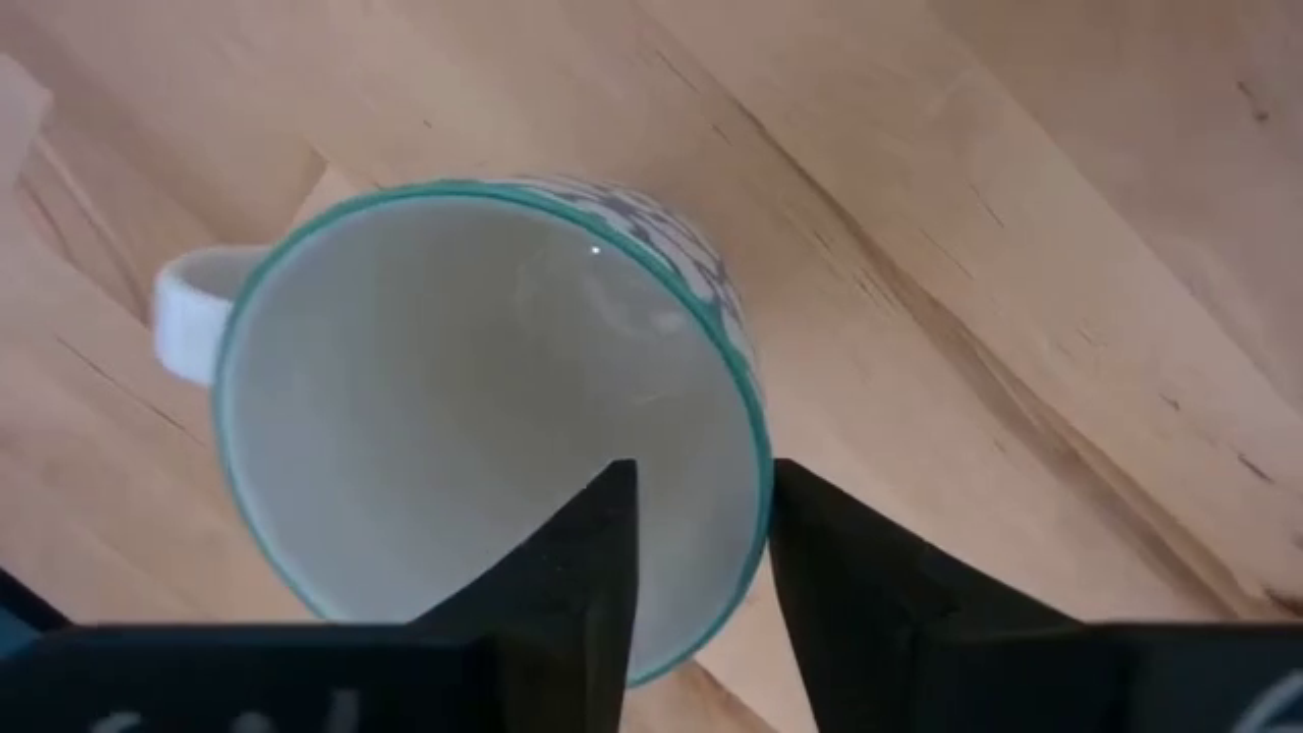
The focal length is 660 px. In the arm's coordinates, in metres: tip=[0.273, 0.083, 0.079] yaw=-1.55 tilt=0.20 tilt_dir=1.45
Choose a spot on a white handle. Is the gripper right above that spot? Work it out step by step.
White handle: at (200, 277)
Spot straight below the gripper: (744, 337)
Gap right in the picture ~ -0.089 m
Gap up in the picture ~ 0.031 m
Picture right, in the arm's axes = (cos(yaw), sin(yaw)) = (cos(-1.55), sin(-1.55)) = (0.021, -1.000)
Picture up, in the arm's axes = (-sin(yaw), cos(yaw)) = (1.000, 0.021)
Move = gap right * picture right + gap up * picture up = -0.089 * (0.021, -1.000) + 0.031 * (1.000, 0.021) = (0.029, 0.090) m
Target = tip + move = (0.273, 0.083) + (0.029, 0.090) = (0.302, 0.173) m
Length of the move = sqrt(0.029**2 + 0.090**2) = 0.095 m
Lined up (within 0.02 m)? 0.095 >= 0.02, so no
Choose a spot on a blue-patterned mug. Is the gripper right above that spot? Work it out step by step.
Blue-patterned mug: at (381, 461)
Spot straight below the gripper: (744, 337)
Gap right in the picture ~ -0.064 m
Gap up in the picture ~ -0.007 m
Picture right, in the arm's axes = (cos(yaw), sin(yaw)) = (cos(-1.55), sin(-1.55)) = (0.021, -1.000)
Picture up, in the arm's axes = (-sin(yaw), cos(yaw)) = (1.000, 0.021)
Move = gap right * picture right + gap up * picture up = -0.064 * (0.021, -1.000) + (-0.007) * (1.000, 0.021) = (-0.008, 0.064) m
Target = tip + move = (0.273, 0.083) + (-0.008, 0.064) = (0.265, 0.147) m
Length of the move = sqrt((-0.008)**2 + 0.064**2) = 0.064 m
Lined up (within 0.02 m)? 0.064 >= 0.02, so no
